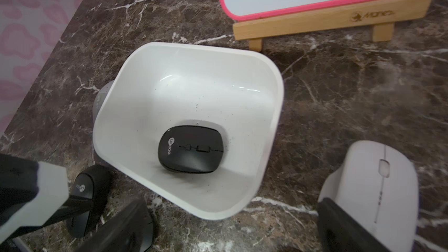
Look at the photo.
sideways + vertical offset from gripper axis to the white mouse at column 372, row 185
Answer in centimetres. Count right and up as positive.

+12.5, -3.6

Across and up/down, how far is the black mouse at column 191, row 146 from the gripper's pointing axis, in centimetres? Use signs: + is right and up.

-5.0, -5.4

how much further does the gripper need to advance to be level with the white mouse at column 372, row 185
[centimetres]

4.8

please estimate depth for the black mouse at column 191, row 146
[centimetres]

22.9

